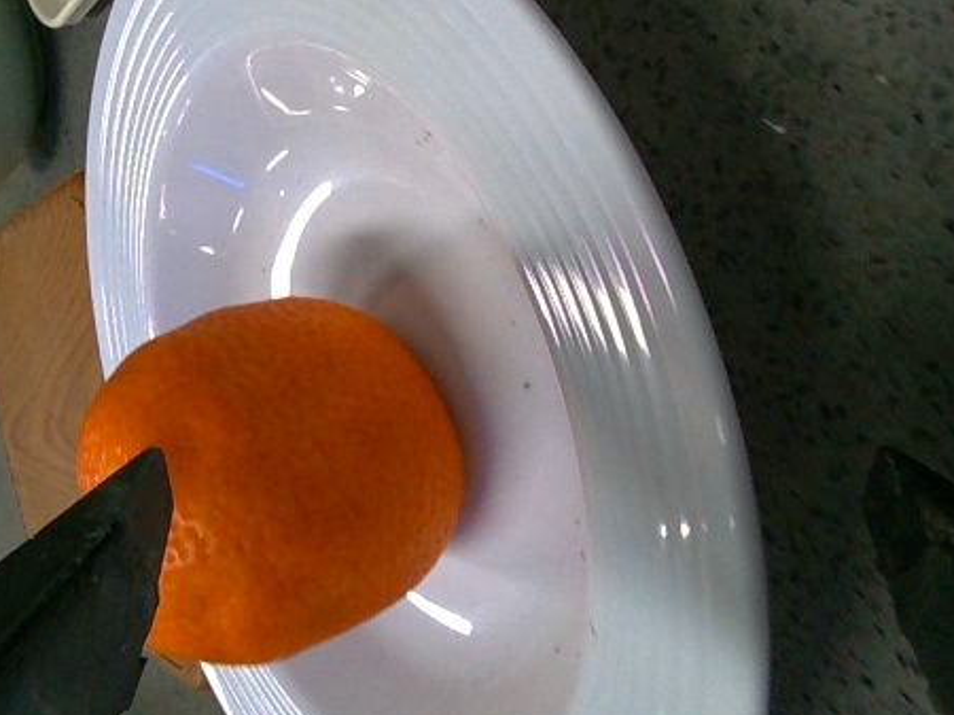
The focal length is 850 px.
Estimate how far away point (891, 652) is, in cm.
11.7
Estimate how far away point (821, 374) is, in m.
0.118
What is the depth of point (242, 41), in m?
0.176
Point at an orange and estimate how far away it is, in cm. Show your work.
Position in the image: (299, 427)
Edge pixels: (206, 314), (342, 629)
Size in the image = √((342 − 206)² + (629 − 314)²) = 343 px
True size ≈ 6.5 cm
Distance = focal length × true size / size in the image = 850 × 6.5 / 343 = 16.1 cm
